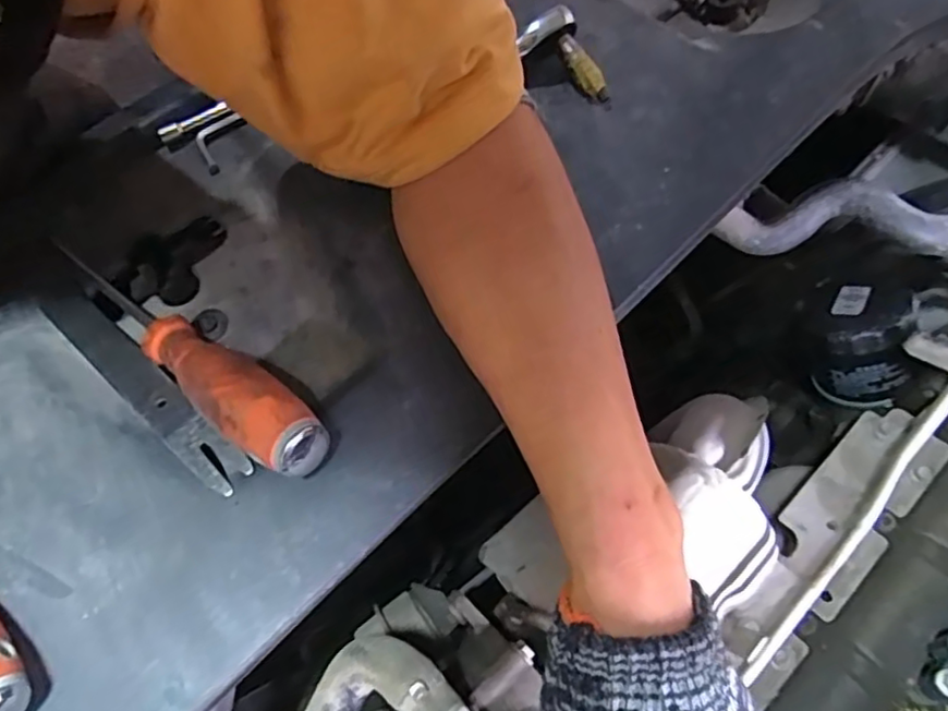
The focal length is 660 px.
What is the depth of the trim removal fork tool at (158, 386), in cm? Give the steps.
Edges: (50, 298), (235, 487)
Real size parallel to the image plane ≈ 13.1 cm
Size in pixels = √((235 − 50)² + (487 − 298)²) = 264 px
Depth = focal length × real size ÷ size in pixels = 660 × 13.1 ÷ 264 = 32.8 cm
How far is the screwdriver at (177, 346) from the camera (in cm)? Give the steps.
Edges: (56, 244), (325, 460)
Real size parallel to the image plane ≈ 17.0 cm
Size in pixels = √((325 − 56)² + (460 − 244)²) = 345 px
Depth = focal length × real size ÷ size in pixels = 660 × 17.0 ÷ 345 = 32.5 cm
